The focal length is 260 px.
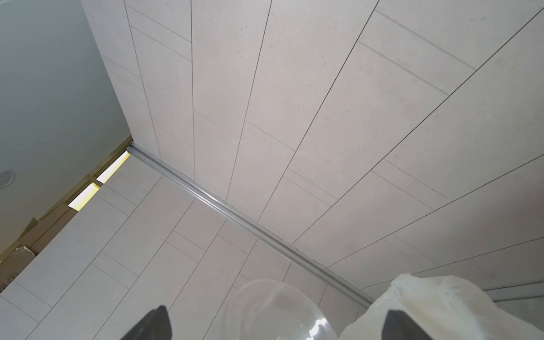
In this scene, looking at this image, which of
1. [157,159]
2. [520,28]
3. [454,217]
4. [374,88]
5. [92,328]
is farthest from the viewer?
[157,159]

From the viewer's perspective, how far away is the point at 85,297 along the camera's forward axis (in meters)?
0.692

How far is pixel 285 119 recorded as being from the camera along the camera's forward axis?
47.0 centimetres

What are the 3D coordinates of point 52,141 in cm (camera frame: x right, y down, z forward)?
(-152.4, -18.5, 184.8)

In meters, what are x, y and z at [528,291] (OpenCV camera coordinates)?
(0.458, 0.201, 0.462)

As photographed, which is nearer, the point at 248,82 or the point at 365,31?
the point at 365,31

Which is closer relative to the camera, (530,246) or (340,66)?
(340,66)

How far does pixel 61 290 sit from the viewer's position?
0.690 metres

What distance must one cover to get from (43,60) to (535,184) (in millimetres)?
2124

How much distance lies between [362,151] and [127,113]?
0.644 m

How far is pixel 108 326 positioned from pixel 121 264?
141 millimetres

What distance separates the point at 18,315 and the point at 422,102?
0.968 metres

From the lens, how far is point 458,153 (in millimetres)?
362

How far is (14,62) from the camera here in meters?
1.407

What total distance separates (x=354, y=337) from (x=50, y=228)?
2.098 meters

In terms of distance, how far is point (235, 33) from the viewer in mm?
396

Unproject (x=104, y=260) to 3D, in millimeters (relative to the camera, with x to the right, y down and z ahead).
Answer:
(-463, 234, 734)

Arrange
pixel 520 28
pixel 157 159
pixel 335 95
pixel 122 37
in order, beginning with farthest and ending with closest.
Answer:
1. pixel 157 159
2. pixel 122 37
3. pixel 335 95
4. pixel 520 28

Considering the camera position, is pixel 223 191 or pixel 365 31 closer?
pixel 365 31

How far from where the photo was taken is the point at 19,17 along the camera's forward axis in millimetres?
1327

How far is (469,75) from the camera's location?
295mm

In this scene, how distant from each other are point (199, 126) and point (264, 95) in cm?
22.4

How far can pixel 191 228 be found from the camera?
2.662 feet
